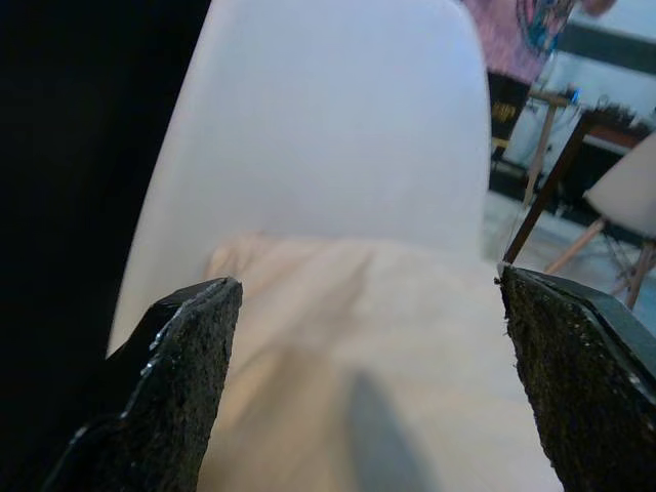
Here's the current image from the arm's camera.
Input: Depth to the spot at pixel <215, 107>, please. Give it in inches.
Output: 12.8 inches
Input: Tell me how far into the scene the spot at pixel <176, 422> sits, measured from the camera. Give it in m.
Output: 0.072 meters
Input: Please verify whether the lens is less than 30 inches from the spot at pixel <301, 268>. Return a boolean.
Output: true
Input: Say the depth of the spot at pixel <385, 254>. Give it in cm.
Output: 35.6 centimeters
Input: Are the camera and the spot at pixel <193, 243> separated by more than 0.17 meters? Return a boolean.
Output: true
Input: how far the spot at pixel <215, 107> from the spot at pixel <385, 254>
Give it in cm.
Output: 18.1 centimeters
